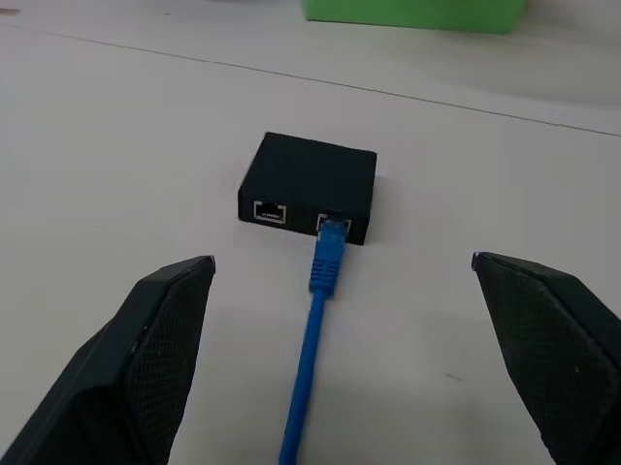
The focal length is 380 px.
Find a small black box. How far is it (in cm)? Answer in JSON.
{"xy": [301, 181], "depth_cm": 16.4}
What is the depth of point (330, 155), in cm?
17.7
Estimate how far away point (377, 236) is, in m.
0.171
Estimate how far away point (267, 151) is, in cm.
17.5
